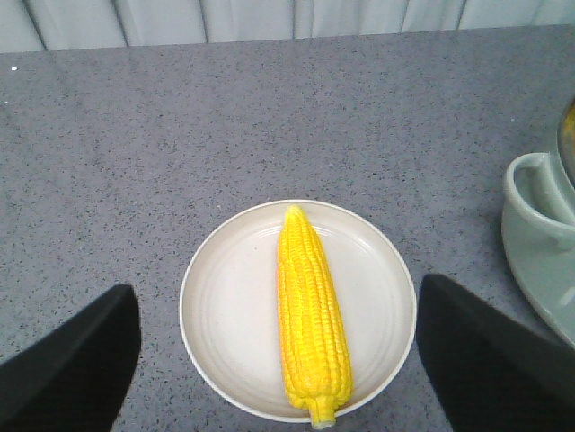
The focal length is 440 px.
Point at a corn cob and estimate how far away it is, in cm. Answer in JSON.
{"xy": [316, 368], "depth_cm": 31.0}
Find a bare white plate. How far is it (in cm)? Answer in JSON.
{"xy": [228, 312], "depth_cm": 38.4}
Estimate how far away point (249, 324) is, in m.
0.377
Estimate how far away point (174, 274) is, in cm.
41.6
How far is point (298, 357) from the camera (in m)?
0.318
